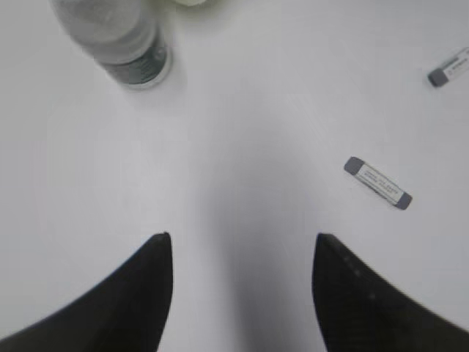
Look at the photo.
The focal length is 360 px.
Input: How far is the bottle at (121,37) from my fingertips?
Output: about 6.8 inches
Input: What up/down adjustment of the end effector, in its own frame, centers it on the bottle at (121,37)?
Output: up 2.5 inches
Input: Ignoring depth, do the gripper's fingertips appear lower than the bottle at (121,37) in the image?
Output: yes
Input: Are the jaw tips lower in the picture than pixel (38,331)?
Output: no
